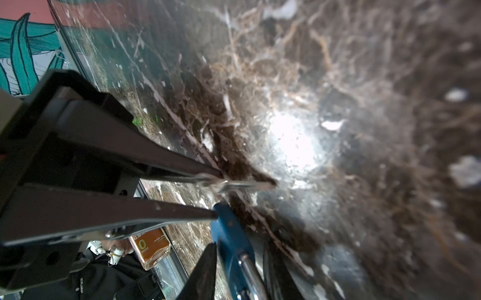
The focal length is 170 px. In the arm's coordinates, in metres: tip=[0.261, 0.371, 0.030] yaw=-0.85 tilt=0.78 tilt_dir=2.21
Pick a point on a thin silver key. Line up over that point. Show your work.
Thin silver key: pixel (242, 185)
Where the gripper would land: (236, 251)
Error right in the picture: about -0.006 m, ignoring height (the point only appears right of the landing spot because of the viewpoint)
Error up in the picture: about 0.033 m
Picture right, in the arm's axes = (cos(yaw), sin(yaw)) = (cos(-0.85), sin(-0.85)) = (0.660, -0.751)
Picture up, in the arm's axes = (-sin(yaw), cos(yaw)) = (0.751, 0.660)
Move = error right * picture right + error up * picture up = -0.006 * (0.660, -0.751) + 0.033 * (0.751, 0.660) = (0.021, 0.026) m
Goal = tip + move = (0.261, 0.371) + (0.021, 0.026) = (0.282, 0.397) m
Length of the move = sqrt(0.021^2 + 0.026^2) = 0.033 m
Lined up before the move (within 0.02 m)? 0.033 >= 0.02, so no
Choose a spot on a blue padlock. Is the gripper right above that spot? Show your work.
Blue padlock: pixel (232, 234)
Where the gripper would land: (236, 251)
Error right in the picture: about 0.000 m
Error up in the picture: about 0.016 m
Picture right, in the arm's axes = (cos(yaw), sin(yaw)) = (cos(-0.85), sin(-0.85)) = (0.660, -0.751)
Picture up, in the arm's axes = (-sin(yaw), cos(yaw)) = (0.751, 0.660)
Move = error right * picture right + error up * picture up = 0.000 * (0.660, -0.751) + 0.016 * (0.751, 0.660) = (0.012, 0.011) m
Goal = tip + move = (0.261, 0.371) + (0.012, 0.011) = (0.273, 0.382) m
Length of the move = sqrt(0.012^2 + 0.011^2) = 0.016 m
Lined up (within 0.02 m)? 0.016 < 0.02, so yes
